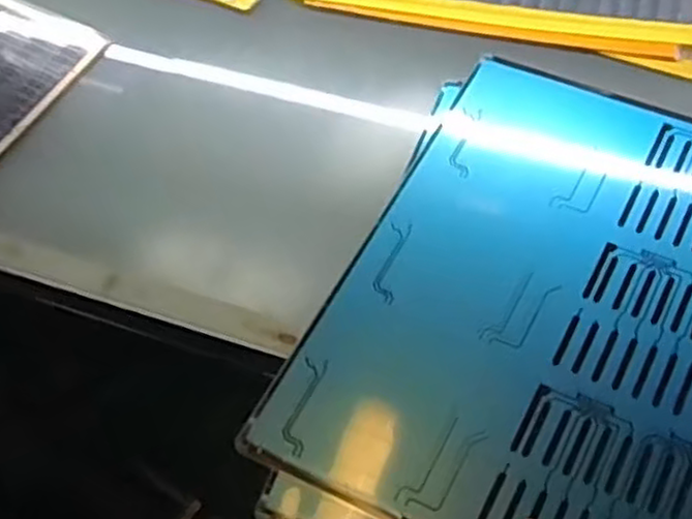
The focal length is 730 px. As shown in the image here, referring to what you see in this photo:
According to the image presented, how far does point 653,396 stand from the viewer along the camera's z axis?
23.63 inches

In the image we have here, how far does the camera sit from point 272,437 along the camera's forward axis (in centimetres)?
67.8

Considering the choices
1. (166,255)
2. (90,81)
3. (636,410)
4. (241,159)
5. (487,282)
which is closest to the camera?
(636,410)

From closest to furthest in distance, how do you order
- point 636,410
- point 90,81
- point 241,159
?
point 636,410
point 241,159
point 90,81

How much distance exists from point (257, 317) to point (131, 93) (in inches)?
14.86

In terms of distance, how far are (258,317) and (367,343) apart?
0.395ft

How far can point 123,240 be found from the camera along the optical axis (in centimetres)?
85.3

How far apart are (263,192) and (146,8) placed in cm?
33.3

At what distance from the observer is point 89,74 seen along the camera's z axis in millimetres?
1016

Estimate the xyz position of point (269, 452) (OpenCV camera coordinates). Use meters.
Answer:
(-0.062, 0.171, 0.673)

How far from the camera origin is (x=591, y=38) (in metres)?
0.834

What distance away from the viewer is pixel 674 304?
0.637 m

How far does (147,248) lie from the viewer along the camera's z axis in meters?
0.841

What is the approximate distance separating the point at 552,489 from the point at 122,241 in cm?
51.9

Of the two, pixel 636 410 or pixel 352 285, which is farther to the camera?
pixel 352 285

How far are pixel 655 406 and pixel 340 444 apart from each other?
28.0 centimetres

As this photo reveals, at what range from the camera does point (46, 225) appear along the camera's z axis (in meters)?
0.890

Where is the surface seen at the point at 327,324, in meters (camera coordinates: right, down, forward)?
(-0.013, 0.063, 0.723)

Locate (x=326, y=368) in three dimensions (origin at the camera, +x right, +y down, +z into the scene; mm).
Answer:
(-14, 102, 700)

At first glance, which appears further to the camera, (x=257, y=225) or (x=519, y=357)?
(x=257, y=225)

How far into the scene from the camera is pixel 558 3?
2.870 feet

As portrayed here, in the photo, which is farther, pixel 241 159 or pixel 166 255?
pixel 241 159

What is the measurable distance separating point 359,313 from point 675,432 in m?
0.313
